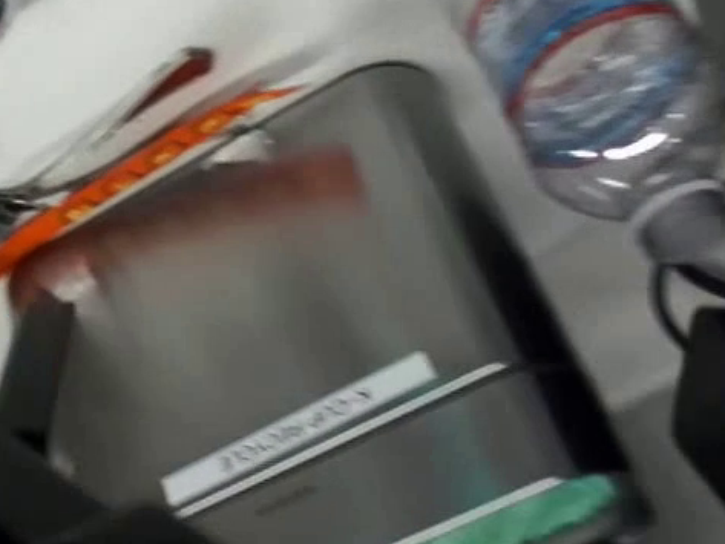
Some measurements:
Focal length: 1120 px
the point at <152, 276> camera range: 0.502 meters
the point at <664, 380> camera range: 0.675 meters
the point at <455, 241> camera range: 0.469 meters
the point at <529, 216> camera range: 0.636 meters
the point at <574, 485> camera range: 0.422 meters
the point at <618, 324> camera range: 0.676 meters
